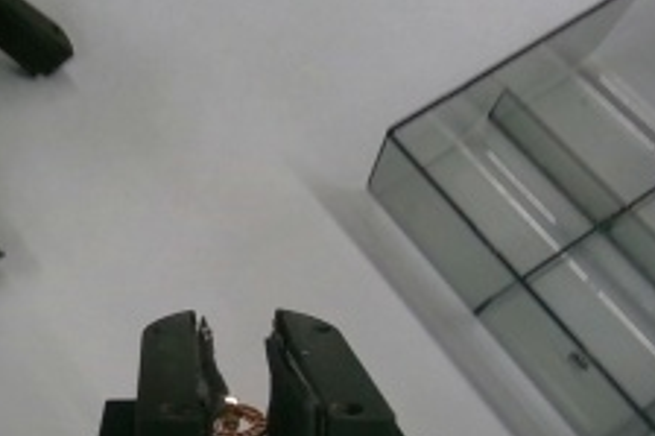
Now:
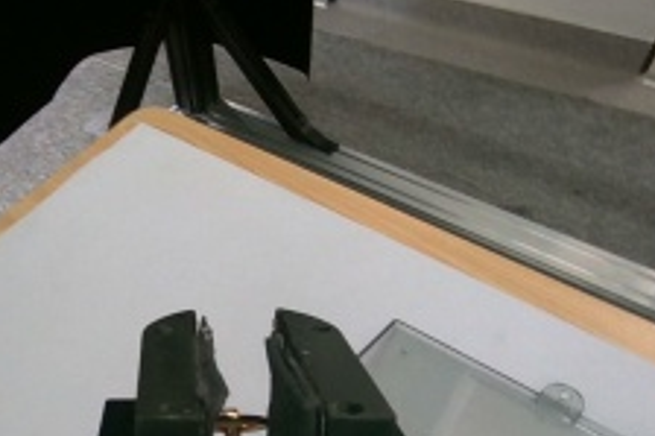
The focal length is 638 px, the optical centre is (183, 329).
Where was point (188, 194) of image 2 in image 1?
out of view
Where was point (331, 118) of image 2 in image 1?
out of view
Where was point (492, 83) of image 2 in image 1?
out of view
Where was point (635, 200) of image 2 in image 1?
out of view
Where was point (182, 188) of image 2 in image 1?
out of view
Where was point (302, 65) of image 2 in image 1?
out of view
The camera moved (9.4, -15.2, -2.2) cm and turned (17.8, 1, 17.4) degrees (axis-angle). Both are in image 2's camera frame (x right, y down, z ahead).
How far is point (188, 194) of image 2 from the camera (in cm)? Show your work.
Match in image 1: out of view, so can't triangulate
Depth by eye ~ 45.2 cm
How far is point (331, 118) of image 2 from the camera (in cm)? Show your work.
Match in image 1: out of view, so can't triangulate
Depth by eye ~ 148.6 cm
